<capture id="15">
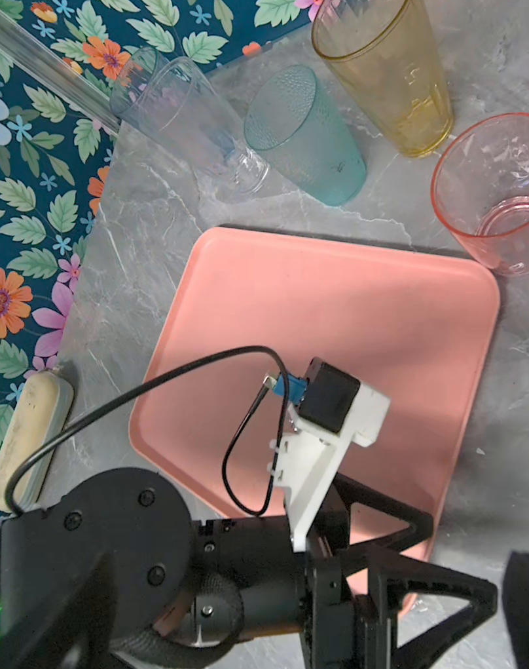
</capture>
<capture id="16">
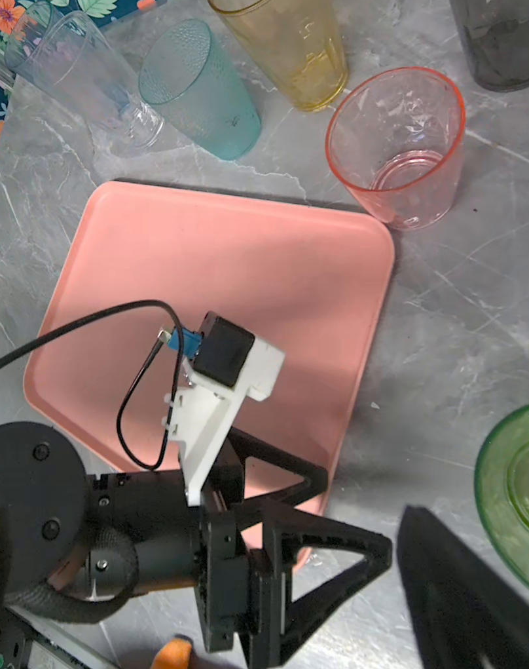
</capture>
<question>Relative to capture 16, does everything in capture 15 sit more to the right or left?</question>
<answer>Right.</answer>
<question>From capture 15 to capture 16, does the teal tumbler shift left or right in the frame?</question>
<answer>Left.</answer>
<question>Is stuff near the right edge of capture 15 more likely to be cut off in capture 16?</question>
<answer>No.</answer>
